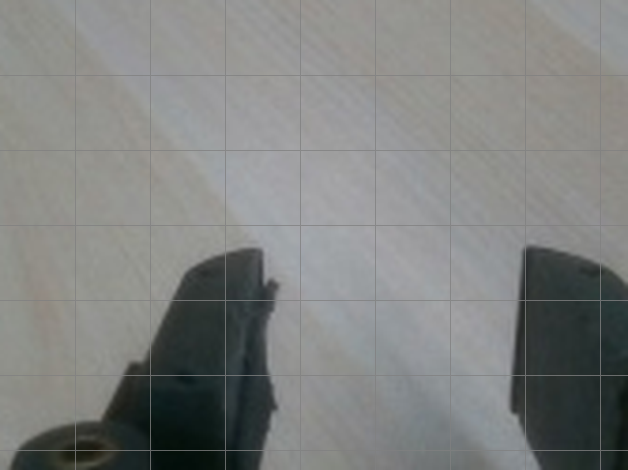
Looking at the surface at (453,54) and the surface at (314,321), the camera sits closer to the surface at (314,321).
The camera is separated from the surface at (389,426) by 134 mm.
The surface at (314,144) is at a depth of 165 mm.
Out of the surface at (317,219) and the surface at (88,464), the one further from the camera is the surface at (317,219).
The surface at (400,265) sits 149 mm from the camera.
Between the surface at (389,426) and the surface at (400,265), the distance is 30 mm.
